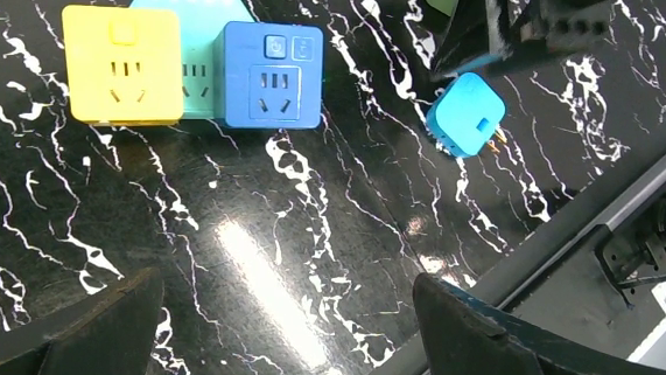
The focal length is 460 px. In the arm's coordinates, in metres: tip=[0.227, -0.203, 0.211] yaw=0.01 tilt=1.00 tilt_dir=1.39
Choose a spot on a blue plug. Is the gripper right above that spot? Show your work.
Blue plug: at (267, 63)
Going straight down, the gripper lands at: (214, 279)
Offset right in the picture ~ 0.014 m
Offset up in the picture ~ 0.125 m
Picture right, in the arm's axes = (cos(yaw), sin(yaw)) = (cos(0.01), sin(0.01)) = (1.000, 0.010)
Picture up, in the arm's axes = (-sin(yaw), cos(yaw)) = (-0.010, 1.000)
Move = offset right * picture right + offset up * picture up = 0.014 * (1.000, 0.010) + 0.125 * (-0.010, 1.000) = (0.013, 0.125) m
Target = tip + move = (0.227, -0.203) + (0.013, 0.125) = (0.240, -0.078) m
Length of the move = sqrt(0.013**2 + 0.125**2) = 0.126 m
Lined up (within 0.02 m)? 0.126 >= 0.02, so no
